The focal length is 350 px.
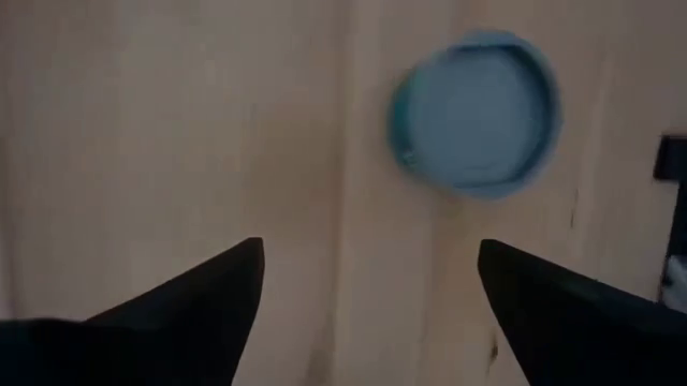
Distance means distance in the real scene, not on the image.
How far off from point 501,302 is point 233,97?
0.127 m

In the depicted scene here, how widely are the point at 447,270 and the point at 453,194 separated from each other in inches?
1.59

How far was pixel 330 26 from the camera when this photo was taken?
0.152 meters

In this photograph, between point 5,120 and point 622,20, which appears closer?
point 5,120

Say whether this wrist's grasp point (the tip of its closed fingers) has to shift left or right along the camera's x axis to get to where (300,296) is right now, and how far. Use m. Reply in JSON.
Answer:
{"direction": "left", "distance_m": 0.032}

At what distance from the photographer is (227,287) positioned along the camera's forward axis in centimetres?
7.9

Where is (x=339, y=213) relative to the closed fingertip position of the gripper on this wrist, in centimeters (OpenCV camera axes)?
(-1.3, -1.1, 5.5)

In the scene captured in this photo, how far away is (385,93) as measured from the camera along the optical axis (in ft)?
0.529

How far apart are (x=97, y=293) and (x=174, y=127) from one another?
79 millimetres

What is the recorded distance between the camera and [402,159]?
0.547ft

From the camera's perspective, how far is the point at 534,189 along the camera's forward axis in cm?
18.7

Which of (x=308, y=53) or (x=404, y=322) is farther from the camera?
(x=404, y=322)

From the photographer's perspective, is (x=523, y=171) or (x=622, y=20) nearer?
(x=523, y=171)

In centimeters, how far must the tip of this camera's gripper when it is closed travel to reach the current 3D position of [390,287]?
7.3

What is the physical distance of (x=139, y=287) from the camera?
15.0cm

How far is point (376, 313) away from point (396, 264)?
0.027 meters

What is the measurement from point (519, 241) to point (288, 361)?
13.7 cm

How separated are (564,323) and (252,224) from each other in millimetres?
123

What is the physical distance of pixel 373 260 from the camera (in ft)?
0.563

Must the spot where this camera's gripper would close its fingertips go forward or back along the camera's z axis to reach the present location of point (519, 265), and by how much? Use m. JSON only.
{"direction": "back", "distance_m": 0.023}

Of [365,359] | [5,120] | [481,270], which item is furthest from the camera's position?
[365,359]

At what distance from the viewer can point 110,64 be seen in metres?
0.136

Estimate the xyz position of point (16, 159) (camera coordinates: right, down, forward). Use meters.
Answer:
(-0.128, -0.014, 0.134)

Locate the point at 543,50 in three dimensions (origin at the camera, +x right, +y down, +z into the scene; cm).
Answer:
(10.1, -7.5, 17.6)

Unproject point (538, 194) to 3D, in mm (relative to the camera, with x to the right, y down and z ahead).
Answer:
(105, -1, 188)

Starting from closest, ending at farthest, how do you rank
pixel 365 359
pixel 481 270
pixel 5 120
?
pixel 481 270
pixel 5 120
pixel 365 359

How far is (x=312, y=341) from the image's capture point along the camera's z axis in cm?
17.1
